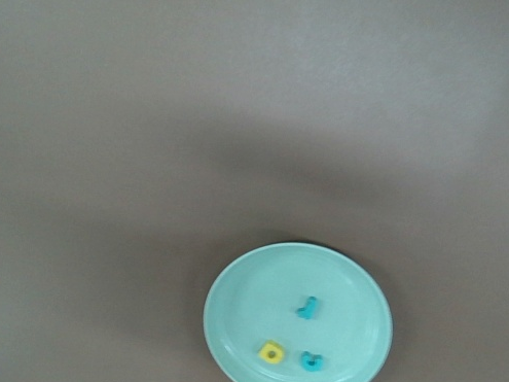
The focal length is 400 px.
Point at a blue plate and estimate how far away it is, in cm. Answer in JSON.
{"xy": [298, 326], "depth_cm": 44.6}
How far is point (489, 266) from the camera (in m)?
0.399
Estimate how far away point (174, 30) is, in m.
0.363
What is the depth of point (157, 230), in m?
0.433
